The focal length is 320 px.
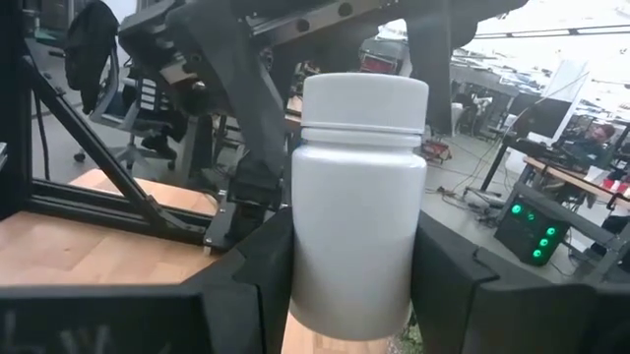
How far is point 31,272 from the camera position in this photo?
38.0 cm

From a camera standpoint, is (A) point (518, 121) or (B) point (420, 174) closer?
(B) point (420, 174)

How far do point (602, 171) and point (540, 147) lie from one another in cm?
62.7

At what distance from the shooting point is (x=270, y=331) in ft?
0.23

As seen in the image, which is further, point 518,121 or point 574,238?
point 518,121

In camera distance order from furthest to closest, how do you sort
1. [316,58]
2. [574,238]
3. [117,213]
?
[574,238] → [117,213] → [316,58]

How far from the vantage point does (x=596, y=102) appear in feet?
11.06

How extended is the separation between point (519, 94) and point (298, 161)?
4.63 metres

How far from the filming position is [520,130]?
3312 millimetres

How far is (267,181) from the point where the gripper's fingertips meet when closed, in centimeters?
40.5

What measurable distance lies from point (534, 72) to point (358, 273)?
4874 millimetres

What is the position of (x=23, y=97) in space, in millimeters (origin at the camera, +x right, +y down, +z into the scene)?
(-418, -110, 448)

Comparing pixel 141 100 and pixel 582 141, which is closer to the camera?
pixel 141 100

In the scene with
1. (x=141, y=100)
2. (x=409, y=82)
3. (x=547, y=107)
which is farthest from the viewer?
(x=547, y=107)

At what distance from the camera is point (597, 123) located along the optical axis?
9.737ft

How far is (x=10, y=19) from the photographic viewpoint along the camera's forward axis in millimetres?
415

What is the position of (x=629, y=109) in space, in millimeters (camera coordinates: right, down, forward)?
(3123, -648, 3135)

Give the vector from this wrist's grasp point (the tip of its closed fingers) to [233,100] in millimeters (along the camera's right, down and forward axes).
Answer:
(-45, -49, 22)

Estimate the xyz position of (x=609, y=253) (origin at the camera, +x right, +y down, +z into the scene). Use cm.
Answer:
(220.0, 58.9, 235.4)

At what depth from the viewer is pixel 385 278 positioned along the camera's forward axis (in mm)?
83

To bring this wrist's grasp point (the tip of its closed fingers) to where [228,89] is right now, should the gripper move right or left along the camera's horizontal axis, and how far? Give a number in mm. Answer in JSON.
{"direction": "left", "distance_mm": 47}

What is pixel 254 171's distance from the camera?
509 millimetres

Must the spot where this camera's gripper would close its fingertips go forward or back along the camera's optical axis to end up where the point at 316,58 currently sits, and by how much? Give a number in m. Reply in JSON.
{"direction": "forward", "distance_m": 0.055}

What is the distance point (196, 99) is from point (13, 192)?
49.1cm

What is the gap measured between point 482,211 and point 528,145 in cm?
82.4

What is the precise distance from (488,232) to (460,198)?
70.3cm

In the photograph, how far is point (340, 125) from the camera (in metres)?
0.08
